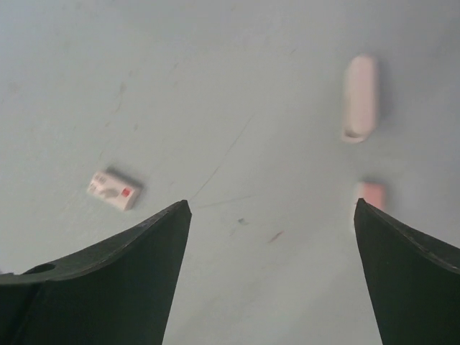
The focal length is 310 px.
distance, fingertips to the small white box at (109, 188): 31.5 cm
